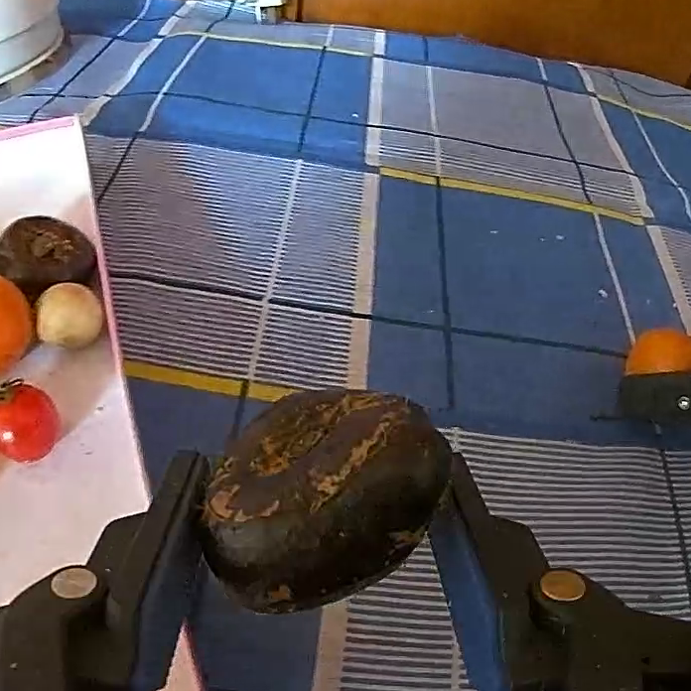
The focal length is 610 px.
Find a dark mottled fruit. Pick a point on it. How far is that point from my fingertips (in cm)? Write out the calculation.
Where the fingertips would meet: at (314, 465), depth ≈ 13.1 cm
Dark mottled fruit: at (328, 489), depth ≈ 9.2 cm
Forward = object depth - fingertip depth = 9.2 - 13.1 = -3.9 cm
Right of the fingertips ≈ 0.2 cm
Down from the fingertips ≈ -0.6 cm
Straight-line distance = √(forward² + right² + down²) = √((-3.9)² + 0.2² + (-0.6)²) = 4.0 cm
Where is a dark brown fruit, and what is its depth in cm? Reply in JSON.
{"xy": [41, 252], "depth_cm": 22.8}
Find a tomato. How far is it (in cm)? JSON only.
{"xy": [19, 413], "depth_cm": 17.8}
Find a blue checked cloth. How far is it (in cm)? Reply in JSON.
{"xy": [460, 225], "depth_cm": 30.8}
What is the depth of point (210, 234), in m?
0.283
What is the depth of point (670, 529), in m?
0.195
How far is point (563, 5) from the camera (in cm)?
46.6
